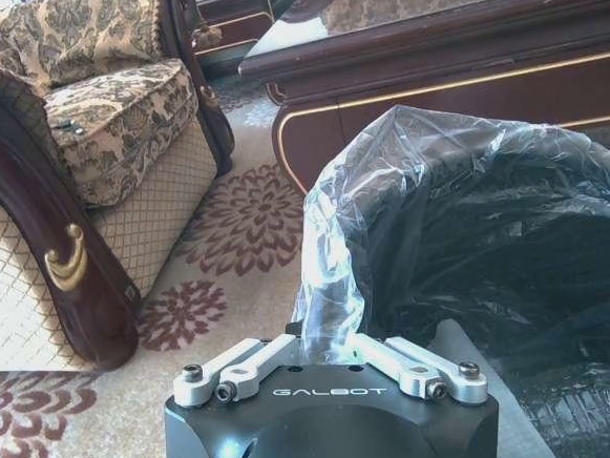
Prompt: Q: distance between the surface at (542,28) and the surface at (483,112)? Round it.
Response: Straight line: 13 cm.

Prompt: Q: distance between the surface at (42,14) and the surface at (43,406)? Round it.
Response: Straight line: 115 cm.

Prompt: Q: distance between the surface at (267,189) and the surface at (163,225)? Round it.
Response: Straight line: 40 cm.

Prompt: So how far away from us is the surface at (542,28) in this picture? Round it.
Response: About 54 cm from the camera.

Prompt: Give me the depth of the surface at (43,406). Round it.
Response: Somewhere near 84 cm.

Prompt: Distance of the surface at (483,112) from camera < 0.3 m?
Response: no

